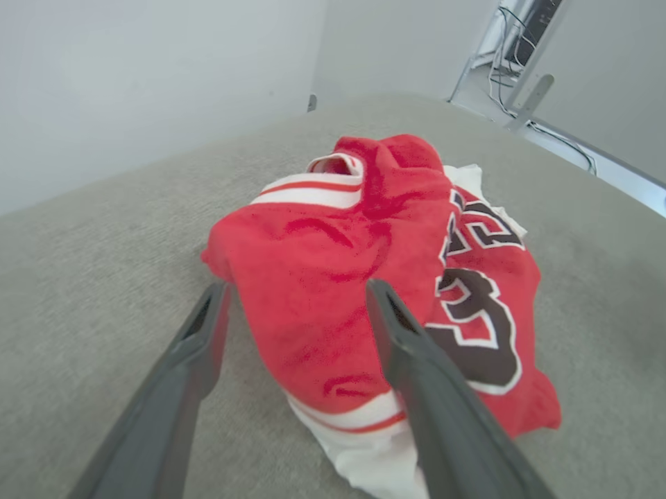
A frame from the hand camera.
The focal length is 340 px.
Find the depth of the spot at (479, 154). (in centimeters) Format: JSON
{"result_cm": 41.3}
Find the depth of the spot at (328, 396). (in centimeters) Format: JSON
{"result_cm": 14.6}
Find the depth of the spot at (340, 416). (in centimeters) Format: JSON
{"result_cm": 14.5}
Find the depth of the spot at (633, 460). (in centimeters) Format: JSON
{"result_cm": 19.9}
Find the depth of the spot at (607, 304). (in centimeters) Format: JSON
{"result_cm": 27.5}
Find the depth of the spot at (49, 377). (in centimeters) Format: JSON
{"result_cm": 16.1}
